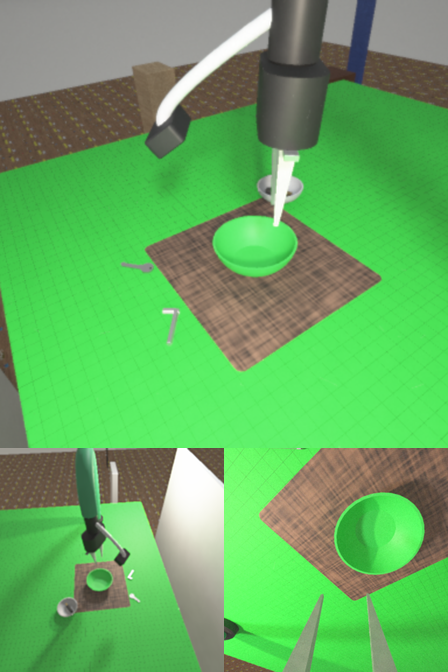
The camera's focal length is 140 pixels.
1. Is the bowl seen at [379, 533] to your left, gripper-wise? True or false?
False.
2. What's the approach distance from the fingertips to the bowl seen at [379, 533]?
0.110 m.
